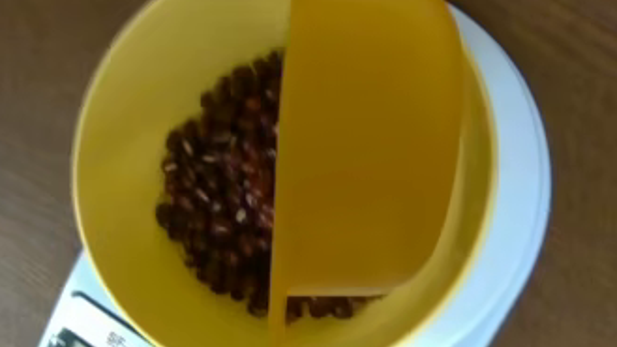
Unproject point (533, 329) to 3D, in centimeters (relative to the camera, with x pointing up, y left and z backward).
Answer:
(-5.8, -8.3, -22.4)

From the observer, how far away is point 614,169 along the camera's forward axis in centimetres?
22.7

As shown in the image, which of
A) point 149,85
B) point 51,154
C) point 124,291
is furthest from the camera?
point 51,154

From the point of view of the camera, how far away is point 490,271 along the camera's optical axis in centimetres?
19.4

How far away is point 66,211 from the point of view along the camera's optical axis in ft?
0.89

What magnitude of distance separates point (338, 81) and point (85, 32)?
0.728 feet

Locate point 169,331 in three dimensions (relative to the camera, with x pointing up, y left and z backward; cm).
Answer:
(-4.6, 4.0, -17.2)

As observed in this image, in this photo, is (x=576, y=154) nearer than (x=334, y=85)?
No

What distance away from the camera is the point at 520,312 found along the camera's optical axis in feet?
0.74

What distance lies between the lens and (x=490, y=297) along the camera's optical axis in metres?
0.19

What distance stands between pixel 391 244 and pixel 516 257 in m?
0.11

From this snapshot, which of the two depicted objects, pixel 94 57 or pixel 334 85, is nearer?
pixel 334 85

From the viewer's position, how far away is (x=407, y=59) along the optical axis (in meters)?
0.10

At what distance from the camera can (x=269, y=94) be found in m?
0.21

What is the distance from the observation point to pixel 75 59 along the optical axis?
11.13 inches

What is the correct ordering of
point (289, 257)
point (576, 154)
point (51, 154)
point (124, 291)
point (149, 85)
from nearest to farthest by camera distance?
point (289, 257)
point (124, 291)
point (149, 85)
point (576, 154)
point (51, 154)

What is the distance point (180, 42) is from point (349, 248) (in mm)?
120

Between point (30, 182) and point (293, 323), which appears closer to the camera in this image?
point (293, 323)

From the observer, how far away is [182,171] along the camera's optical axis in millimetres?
208

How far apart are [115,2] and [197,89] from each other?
3.91 inches

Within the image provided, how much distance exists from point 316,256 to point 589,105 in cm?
17.6

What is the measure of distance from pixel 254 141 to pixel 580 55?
12.8 cm

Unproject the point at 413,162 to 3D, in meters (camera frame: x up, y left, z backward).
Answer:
(0.002, -0.016, -0.097)
